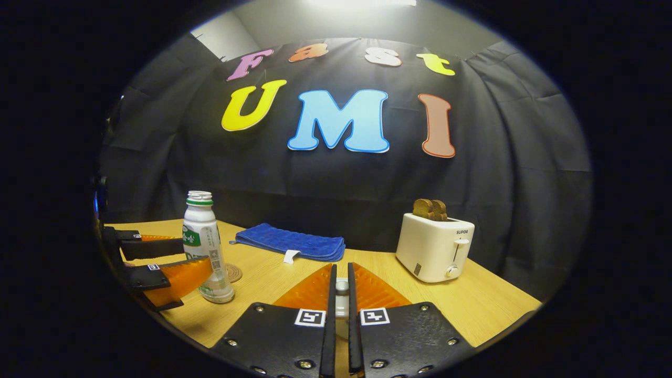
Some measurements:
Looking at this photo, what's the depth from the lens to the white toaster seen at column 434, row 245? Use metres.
0.283m
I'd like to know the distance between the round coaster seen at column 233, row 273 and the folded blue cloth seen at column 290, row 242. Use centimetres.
21.6cm
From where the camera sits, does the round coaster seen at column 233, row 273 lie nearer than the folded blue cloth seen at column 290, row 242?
yes
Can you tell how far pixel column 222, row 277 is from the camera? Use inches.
6.7in
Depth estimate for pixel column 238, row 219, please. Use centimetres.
60.8cm
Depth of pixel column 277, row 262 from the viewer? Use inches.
14.9in
